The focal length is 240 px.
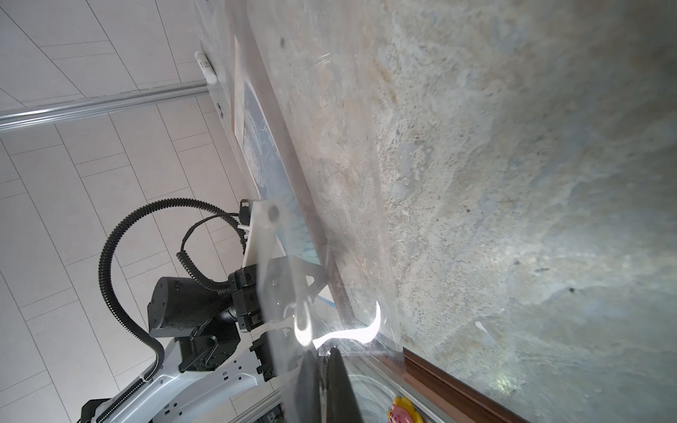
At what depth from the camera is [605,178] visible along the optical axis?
7.8 centimetres

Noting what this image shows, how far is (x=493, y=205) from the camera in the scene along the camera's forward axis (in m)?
0.113

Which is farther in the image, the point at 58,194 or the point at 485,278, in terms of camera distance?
the point at 58,194

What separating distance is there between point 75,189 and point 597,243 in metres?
1.047

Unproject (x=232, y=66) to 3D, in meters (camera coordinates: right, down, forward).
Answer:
(-0.168, -0.269, 0.423)

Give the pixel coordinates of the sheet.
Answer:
(282, 256)

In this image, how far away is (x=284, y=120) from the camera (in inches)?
11.71

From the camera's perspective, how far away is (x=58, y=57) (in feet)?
1.826

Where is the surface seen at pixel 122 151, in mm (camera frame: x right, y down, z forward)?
(-646, -225, 748)

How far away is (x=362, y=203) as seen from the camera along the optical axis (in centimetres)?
21.2

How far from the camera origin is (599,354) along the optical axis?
97mm

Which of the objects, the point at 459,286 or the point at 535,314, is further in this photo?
the point at 459,286

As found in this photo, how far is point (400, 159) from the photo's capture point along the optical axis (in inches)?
6.09

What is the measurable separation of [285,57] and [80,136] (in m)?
0.843

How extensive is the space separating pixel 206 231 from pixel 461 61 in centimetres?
87.0

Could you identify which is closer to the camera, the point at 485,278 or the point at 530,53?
the point at 530,53

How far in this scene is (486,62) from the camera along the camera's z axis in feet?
0.313

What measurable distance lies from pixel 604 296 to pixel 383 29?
0.499 ft
